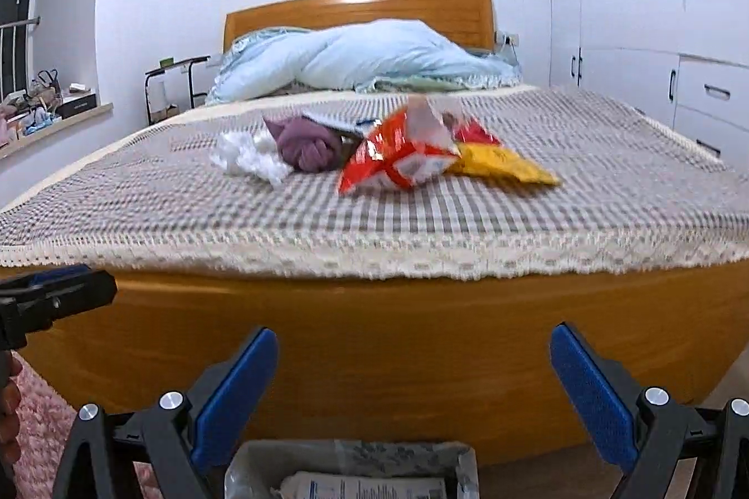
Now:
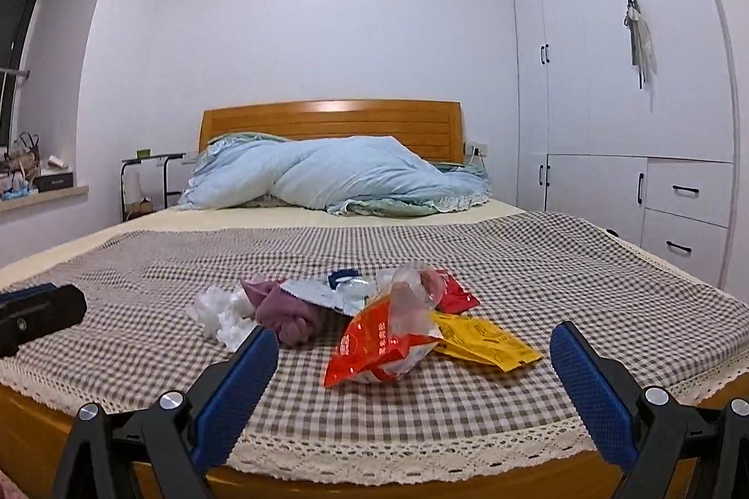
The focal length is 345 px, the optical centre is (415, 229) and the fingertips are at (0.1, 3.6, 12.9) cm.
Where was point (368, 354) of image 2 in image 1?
[384, 158]
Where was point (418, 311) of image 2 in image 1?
[436, 128]
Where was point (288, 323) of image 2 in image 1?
[308, 146]
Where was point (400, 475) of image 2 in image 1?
[407, 267]
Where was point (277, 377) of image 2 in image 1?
[292, 192]
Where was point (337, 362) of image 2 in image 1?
[353, 169]
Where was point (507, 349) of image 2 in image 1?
[526, 167]
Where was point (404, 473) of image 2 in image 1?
[412, 265]
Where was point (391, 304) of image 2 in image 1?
[408, 115]
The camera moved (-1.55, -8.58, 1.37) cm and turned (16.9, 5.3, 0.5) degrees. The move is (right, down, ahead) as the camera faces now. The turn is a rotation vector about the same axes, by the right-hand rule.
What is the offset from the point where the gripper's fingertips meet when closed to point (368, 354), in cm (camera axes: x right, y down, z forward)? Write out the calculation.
Match in image 1: (384, 158)
Lens distortion: too large to triangulate
Depth by eye ≈ 30.0 cm
Right of the camera ≈ -4.3 cm
Down from the camera ≈ 11.5 cm
From the fingertips = (right, down, depth) - fingertips = (-4.3, 11.5, 30.0) - (0.1, 3.6, 12.9) = (-4.4, 7.9, 17.1) cm
If I closed now, would that point be between the fingertips? no
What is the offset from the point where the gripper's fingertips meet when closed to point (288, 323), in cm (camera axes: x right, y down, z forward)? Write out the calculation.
Match in image 1: (308, 146)
Lens distortion: too large to triangulate
Depth by eye ≈ 34.8 cm
Right of the camera ≈ -13.8 cm
Down from the camera ≈ 10.3 cm
From the fingertips = (right, down, depth) - fingertips = (-13.8, 10.3, 34.8) - (0.1, 3.6, 12.9) = (-13.9, 6.7, 21.9) cm
If I closed now, would that point be between the fingertips? no
